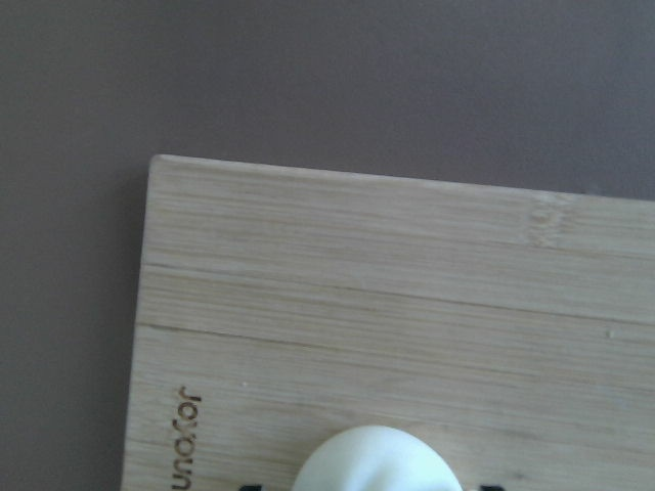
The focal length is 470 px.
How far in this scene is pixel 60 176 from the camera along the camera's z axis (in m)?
0.196

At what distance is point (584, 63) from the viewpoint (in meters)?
0.177

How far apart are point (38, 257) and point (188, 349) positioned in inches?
3.19

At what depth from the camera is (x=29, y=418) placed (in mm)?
203

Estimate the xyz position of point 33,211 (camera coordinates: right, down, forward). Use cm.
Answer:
(-12.4, -1.4, 19.8)

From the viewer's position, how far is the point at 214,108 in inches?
7.46

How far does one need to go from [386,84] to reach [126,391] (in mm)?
164

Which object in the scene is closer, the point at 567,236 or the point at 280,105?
the point at 567,236

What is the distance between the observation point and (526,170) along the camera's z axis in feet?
0.591

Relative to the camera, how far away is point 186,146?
0.191 metres

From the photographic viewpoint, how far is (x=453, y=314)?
6.61 inches

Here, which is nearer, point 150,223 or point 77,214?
point 150,223

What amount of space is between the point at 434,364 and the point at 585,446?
60 millimetres

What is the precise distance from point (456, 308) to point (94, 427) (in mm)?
158

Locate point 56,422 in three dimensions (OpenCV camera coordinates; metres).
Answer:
(-0.116, 0.077, 0.202)

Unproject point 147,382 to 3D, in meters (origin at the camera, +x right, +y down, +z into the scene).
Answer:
(-0.068, 0.052, 0.179)

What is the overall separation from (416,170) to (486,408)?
0.091 meters

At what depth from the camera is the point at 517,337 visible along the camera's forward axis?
16.6cm

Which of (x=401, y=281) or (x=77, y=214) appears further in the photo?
(x=77, y=214)

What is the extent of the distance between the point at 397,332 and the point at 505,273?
4.3cm

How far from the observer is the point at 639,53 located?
175 millimetres
